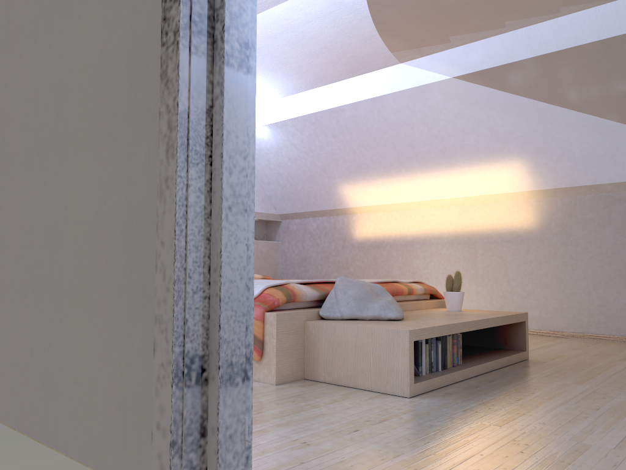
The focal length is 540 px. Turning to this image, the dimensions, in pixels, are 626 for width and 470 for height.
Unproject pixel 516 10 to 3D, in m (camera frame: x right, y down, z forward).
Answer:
(1.42, -1.56, 3.77)

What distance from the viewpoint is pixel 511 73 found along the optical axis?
4.30 metres

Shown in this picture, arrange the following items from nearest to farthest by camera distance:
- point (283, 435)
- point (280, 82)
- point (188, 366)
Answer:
1. point (188, 366)
2. point (283, 435)
3. point (280, 82)

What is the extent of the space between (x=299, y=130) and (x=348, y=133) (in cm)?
60

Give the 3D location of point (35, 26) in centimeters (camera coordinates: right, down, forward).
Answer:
(-105, -79, 206)

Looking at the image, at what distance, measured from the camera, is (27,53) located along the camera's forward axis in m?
2.10

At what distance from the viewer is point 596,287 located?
15.1 ft

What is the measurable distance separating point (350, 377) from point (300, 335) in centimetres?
36

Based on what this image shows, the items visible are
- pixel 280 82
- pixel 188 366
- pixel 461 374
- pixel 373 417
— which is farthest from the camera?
pixel 280 82

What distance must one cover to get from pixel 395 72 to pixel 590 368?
288cm

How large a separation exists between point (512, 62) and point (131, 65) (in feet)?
11.5

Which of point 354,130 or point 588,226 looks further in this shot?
point 354,130

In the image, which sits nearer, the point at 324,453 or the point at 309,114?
the point at 324,453

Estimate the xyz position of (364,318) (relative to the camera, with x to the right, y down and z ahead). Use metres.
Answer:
(0.28, 0.45, 2.94)

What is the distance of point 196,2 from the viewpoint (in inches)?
44.9

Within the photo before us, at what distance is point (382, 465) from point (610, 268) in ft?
12.3

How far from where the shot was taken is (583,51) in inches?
155

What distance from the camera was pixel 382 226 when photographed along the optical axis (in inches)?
239

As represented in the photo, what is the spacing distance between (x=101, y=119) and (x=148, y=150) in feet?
0.99

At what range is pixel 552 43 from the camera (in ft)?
13.1

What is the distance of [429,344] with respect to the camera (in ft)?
9.07

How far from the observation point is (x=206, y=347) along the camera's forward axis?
1123mm

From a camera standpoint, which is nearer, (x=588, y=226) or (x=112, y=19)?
(x=112, y=19)
